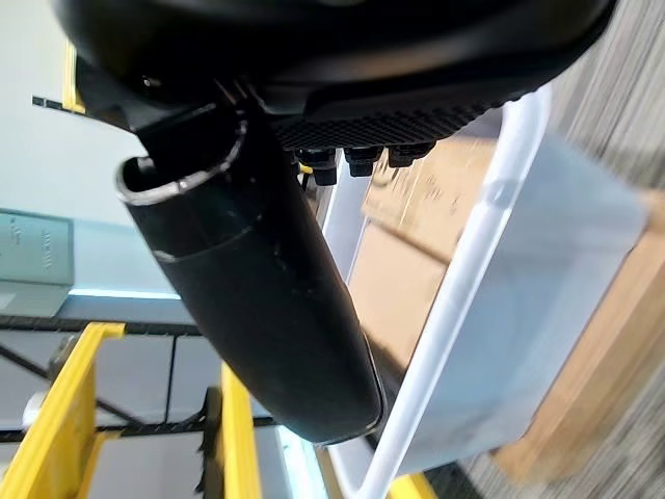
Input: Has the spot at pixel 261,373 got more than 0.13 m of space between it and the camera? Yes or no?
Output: No.
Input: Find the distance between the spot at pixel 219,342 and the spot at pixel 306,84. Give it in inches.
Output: 2 in.
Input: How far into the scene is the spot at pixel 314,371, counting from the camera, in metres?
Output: 0.07 m.
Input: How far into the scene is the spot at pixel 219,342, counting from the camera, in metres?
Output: 0.06 m.
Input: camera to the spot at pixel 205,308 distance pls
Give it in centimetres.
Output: 6 cm.
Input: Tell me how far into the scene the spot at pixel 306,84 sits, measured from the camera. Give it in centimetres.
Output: 5 cm.
